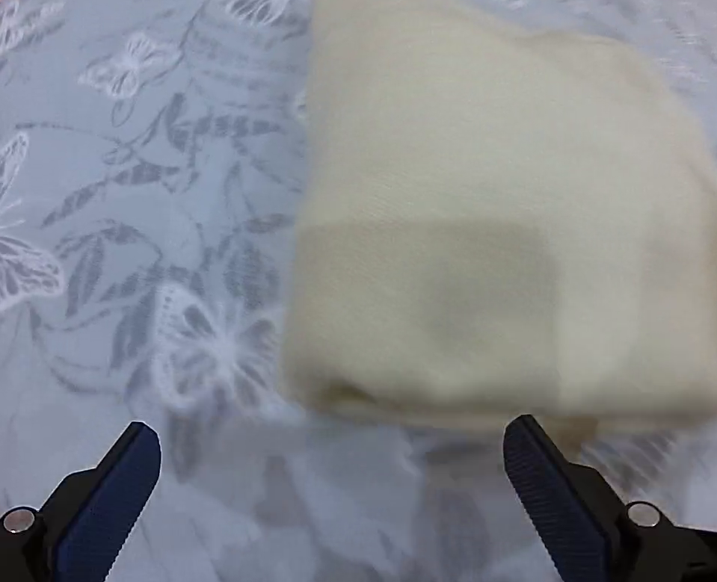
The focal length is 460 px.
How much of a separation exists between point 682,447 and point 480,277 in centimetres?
16.8

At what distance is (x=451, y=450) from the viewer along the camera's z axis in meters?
0.181

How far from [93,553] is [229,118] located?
233 millimetres

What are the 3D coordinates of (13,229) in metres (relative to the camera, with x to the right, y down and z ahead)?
(-0.187, -0.034, 0.198)

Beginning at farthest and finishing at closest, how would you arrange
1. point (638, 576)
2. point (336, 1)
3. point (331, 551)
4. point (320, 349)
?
point (336, 1)
point (331, 551)
point (320, 349)
point (638, 576)

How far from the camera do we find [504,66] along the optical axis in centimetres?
17.9

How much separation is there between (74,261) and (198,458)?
0.114m

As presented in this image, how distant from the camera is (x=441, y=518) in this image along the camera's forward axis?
0.555 ft

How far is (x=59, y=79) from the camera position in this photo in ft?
0.822

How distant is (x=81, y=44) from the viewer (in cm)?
26.9

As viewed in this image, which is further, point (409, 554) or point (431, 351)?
point (409, 554)

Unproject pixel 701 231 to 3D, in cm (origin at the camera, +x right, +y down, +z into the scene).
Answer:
(16.4, -2.8, 17.4)

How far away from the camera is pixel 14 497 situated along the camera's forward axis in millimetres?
146

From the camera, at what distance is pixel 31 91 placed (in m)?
0.244

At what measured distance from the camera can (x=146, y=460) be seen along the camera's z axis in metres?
0.098

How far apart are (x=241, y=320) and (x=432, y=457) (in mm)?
99

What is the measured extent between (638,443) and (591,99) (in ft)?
0.550

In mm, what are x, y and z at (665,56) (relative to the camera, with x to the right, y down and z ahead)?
(346, -258, 379)

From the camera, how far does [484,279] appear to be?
143mm

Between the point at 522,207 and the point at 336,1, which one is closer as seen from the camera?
the point at 522,207

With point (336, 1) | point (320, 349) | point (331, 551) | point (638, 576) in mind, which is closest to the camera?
point (638, 576)

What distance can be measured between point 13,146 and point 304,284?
0.768ft

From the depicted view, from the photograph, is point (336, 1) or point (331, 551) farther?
point (336, 1)
